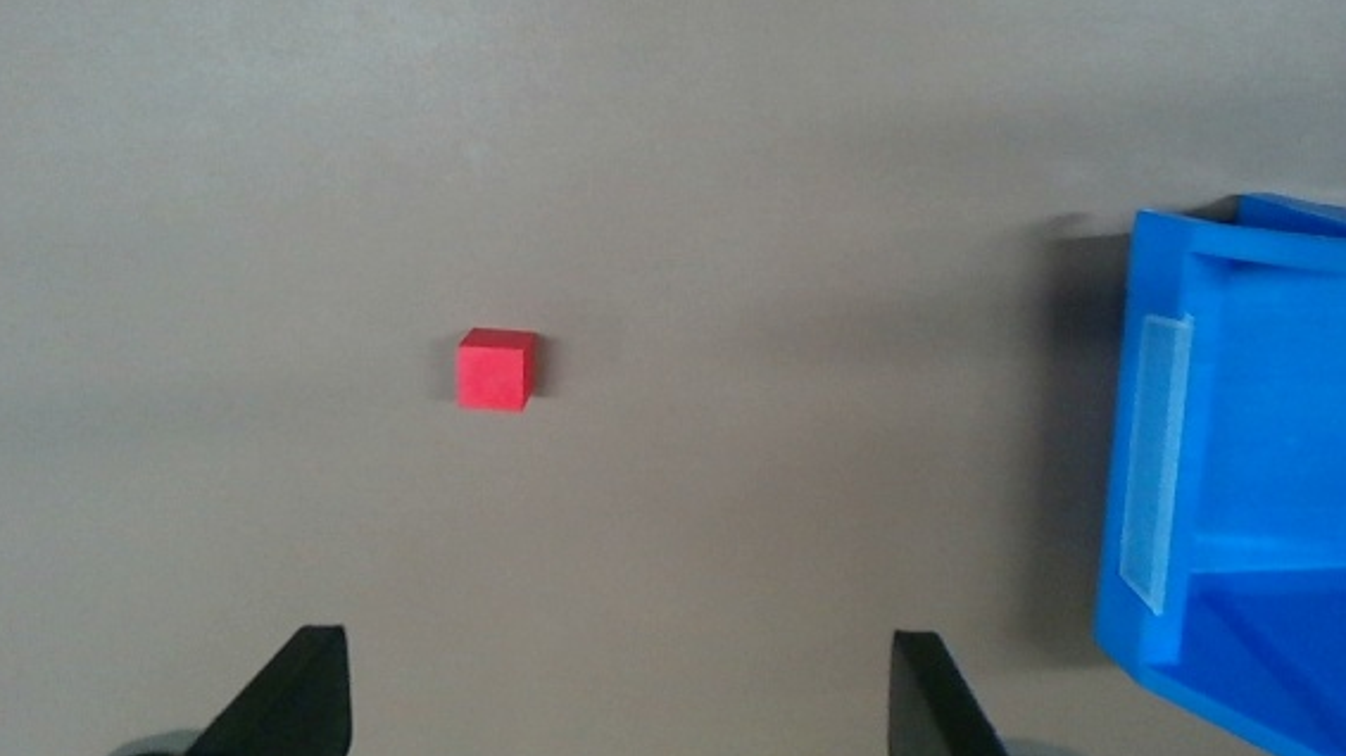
Width-wise, the red cube @ (493, 369) comes in at 41 millimeters.
From the red cube @ (493, 369) to the bin @ (1233, 471) it is 414 millimeters.
The red cube @ (493, 369) appears at a camera distance of 478 millimeters.
